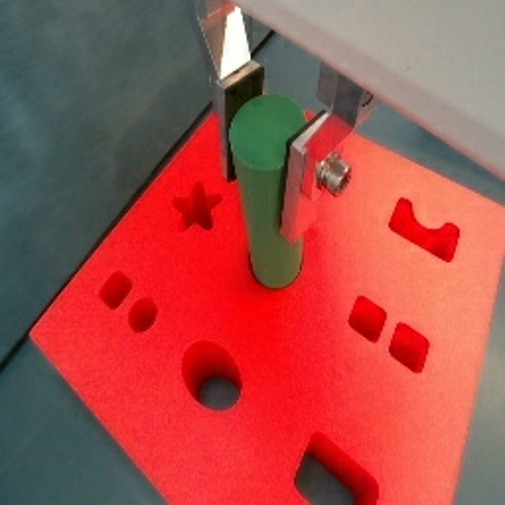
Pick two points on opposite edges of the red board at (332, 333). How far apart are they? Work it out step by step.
True span ≈ 24.8 cm
Edges: (72, 281), (480, 363)
Span in the image = √((480 - 72)² + (363 - 281)²) = 416 px
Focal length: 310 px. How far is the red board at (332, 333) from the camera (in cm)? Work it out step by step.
Depth = focal length × true span / span in the image = 310 × 24.8 / 416 = 18.5 cm
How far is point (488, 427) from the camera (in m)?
0.197
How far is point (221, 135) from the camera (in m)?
0.138
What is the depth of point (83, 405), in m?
0.218
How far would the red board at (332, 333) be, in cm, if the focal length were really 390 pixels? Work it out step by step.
Depth = focal length × true span / span in the image = 390 × 24.8 / 416 = 23.2 cm
